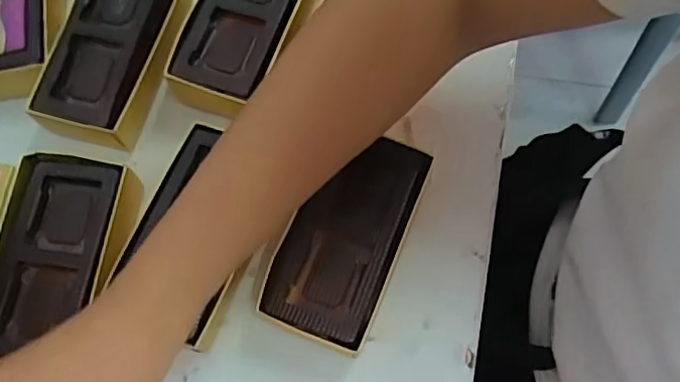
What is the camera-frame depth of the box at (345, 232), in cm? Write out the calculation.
Edges: (382, 137), (303, 335)
True size across the line of sight ≈ 11.6 cm
Apparent size = √((382 − 303)² + (335 − 137)²) = 213 px
Focal length ≈ 600 px
Depth = focal length × true size / apparent size = 600 × 11.6 / 213 = 32.7 cm
